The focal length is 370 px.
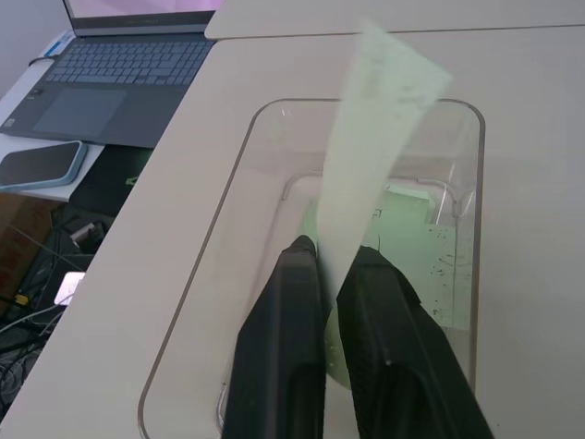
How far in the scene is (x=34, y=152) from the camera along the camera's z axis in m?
0.478

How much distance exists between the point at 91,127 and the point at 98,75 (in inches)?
4.31

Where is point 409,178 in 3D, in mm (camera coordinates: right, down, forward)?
(67, -23, 208)

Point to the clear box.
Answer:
(265,164)

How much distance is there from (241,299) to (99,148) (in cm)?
37.4

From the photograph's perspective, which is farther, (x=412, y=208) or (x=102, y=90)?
(x=102, y=90)

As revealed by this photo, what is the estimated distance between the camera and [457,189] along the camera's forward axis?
0.193 meters

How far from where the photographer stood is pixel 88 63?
0.553 m

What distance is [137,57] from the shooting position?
518 millimetres

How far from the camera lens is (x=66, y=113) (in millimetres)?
504

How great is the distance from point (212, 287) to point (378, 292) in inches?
5.36

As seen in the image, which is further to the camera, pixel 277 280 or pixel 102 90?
pixel 102 90

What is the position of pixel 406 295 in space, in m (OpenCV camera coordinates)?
(0.022, 0.014, 0.069)

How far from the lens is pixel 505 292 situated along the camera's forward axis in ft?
0.474

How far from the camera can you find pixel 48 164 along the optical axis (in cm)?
45.6

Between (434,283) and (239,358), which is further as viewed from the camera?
(434,283)

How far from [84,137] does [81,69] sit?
0.159 metres

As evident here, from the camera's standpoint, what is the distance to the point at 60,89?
53.9 cm
